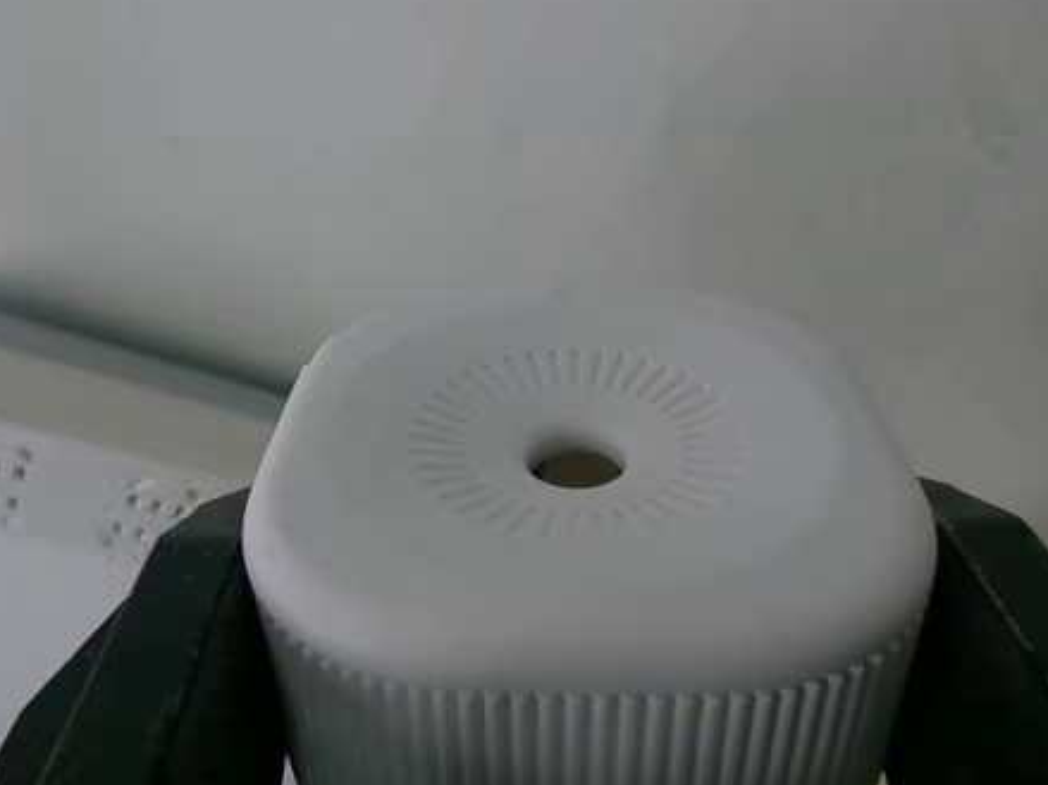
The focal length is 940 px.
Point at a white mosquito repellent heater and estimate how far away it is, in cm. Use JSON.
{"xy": [593, 557], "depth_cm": 6.8}
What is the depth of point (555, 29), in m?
0.162
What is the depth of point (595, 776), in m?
0.067
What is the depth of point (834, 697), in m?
0.065
